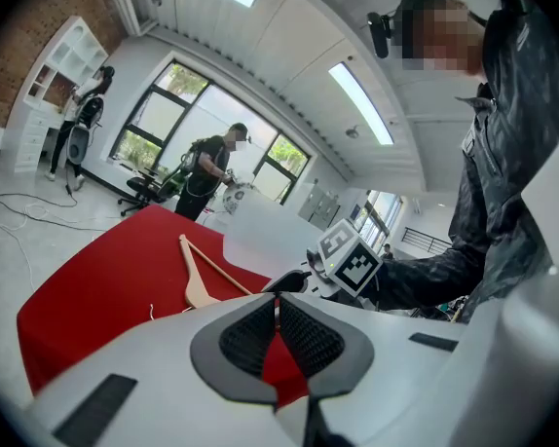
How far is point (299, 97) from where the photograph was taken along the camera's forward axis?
6.722ft

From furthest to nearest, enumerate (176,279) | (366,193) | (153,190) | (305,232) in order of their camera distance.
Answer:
1. (366,193)
2. (153,190)
3. (305,232)
4. (176,279)

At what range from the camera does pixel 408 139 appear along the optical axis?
4.594 ft

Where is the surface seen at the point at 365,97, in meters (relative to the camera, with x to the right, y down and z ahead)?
(0.929, -1.342, 1.143)

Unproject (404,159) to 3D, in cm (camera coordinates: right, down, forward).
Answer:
(219.4, -110.8, 198.9)

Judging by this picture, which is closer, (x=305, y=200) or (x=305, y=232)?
(x=305, y=232)

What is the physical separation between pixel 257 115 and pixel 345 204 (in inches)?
122.28

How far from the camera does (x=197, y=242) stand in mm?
446

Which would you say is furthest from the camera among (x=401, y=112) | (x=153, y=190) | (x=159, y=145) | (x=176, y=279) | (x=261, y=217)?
(x=159, y=145)

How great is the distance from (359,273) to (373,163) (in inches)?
133.69

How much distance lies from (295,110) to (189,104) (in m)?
2.037

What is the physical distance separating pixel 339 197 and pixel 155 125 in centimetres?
443.4

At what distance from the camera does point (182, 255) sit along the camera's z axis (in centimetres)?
33.7

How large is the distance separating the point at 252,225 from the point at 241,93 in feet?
10.014

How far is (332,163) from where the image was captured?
3206 mm

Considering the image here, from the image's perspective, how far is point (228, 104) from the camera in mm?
2352

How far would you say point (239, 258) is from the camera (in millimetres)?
441

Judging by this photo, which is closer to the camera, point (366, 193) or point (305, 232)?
point (305, 232)

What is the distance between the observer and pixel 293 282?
260 millimetres

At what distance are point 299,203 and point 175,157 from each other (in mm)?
2587

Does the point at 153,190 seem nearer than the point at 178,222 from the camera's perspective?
No

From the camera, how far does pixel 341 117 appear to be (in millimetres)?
2021

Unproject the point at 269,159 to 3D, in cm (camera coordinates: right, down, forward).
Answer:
(-22.2, -139.3, 301.8)
